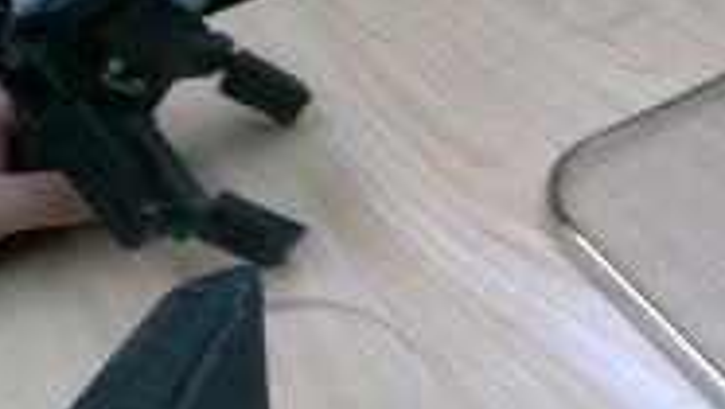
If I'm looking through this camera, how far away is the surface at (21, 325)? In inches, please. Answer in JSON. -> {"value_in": 14.0}
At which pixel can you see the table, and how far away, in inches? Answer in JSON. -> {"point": [528, 48], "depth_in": 17.3}
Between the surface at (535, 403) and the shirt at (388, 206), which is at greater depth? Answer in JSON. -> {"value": null}
